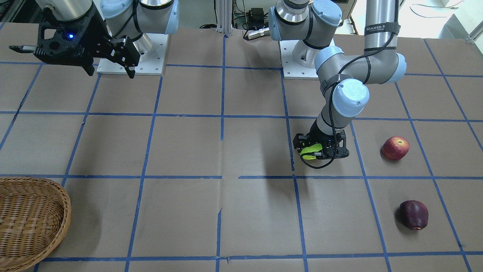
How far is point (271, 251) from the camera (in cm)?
74.7
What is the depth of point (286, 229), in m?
0.778
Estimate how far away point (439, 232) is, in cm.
79.8
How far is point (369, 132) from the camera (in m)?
0.963
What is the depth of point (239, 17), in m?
2.298
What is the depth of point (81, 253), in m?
0.720
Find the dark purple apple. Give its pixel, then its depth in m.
(414, 214), 0.757 m
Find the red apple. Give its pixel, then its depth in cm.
(394, 148), 87.0 cm
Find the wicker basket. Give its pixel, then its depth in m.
(36, 213), 0.750 m
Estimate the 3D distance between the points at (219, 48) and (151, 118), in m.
0.436
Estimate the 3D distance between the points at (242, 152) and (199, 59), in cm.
46.9
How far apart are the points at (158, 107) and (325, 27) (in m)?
0.673
